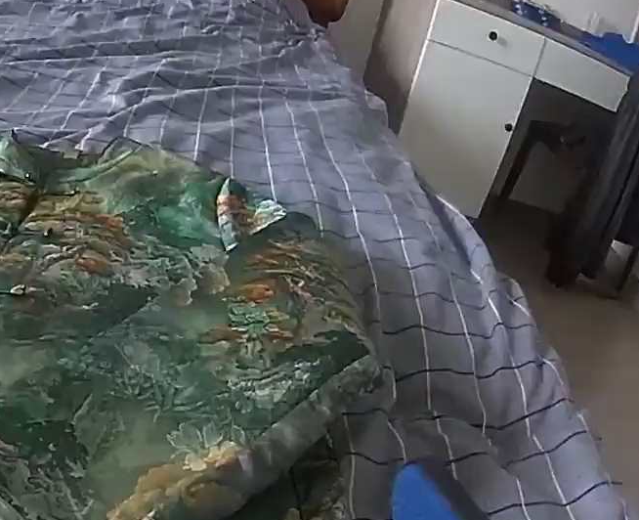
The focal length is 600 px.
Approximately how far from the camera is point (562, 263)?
1.988m

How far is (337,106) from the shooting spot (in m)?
1.098

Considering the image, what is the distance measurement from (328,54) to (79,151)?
1010mm

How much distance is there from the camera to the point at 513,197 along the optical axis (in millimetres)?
2505

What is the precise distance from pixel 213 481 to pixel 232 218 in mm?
325

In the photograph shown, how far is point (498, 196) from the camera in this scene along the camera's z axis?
2460mm

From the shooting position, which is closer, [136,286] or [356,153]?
[136,286]

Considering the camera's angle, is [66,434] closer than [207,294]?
Yes

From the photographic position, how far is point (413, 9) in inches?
72.92

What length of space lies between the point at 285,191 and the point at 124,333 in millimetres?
367

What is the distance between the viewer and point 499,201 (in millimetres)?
2484

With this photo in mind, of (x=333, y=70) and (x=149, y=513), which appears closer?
(x=149, y=513)

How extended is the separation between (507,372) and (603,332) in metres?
1.615

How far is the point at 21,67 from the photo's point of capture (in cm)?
87.4

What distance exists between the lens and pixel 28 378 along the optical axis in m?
0.323

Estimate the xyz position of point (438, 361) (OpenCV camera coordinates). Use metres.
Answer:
(0.108, 0.087, 0.523)

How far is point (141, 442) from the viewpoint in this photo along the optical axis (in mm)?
299

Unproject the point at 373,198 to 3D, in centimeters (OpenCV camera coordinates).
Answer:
(7.0, -7.6, 75.5)

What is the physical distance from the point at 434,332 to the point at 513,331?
88 millimetres

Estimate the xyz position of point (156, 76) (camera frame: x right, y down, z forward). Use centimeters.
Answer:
(-26.7, -31.8, 96.9)

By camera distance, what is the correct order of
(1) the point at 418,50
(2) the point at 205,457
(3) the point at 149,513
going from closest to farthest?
(3) the point at 149,513 < (2) the point at 205,457 < (1) the point at 418,50

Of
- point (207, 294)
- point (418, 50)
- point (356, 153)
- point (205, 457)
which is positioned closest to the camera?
point (205, 457)

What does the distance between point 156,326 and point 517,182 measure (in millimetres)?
2309
